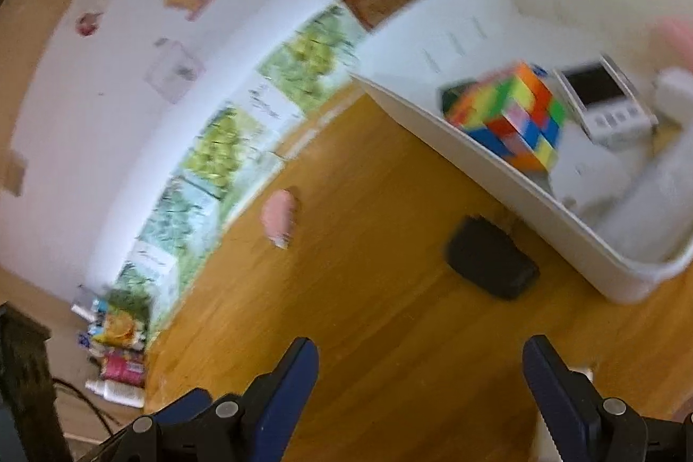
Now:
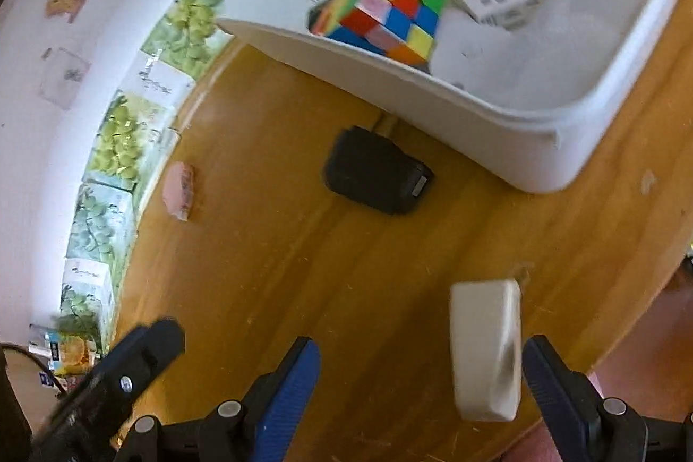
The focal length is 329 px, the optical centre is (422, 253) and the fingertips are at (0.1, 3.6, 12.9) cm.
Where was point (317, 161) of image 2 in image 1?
[433, 234]
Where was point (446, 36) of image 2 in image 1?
[564, 149]
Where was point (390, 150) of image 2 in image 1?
[508, 245]
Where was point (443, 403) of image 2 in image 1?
[512, 456]
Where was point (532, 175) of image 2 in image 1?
[621, 293]
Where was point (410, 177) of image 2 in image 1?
[522, 272]
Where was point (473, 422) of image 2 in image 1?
out of view
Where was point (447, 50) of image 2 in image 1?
[565, 164]
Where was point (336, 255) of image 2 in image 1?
[440, 320]
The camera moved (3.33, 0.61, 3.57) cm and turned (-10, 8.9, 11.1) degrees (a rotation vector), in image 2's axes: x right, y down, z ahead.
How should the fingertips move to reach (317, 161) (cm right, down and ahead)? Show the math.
In image 1: (433, 234)
Lens distortion: too large to triangulate
Depth ≈ 20.6 cm
Right of the camera ≈ -7.0 cm
Down from the camera ≈ -6.2 cm
From the fingertips = (right, down, depth) - fingertips = (-7.0, -6.2, 20.6) - (0.1, 3.6, 12.9) = (-7.1, -9.8, 7.7) cm
Between the fingers? no
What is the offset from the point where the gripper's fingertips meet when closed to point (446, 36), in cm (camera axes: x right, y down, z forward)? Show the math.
In image 1: (564, 149)
Lens distortion: too large to triangulate
Depth ≈ 15.9 cm
Right of the camera ≈ 1.4 cm
Down from the camera ≈ -12.5 cm
From the fingertips = (right, down, depth) - fingertips = (1.4, -12.5, 15.9) - (0.1, 3.6, 12.9) = (1.3, -16.1, 3.0) cm
Between the fingers? no
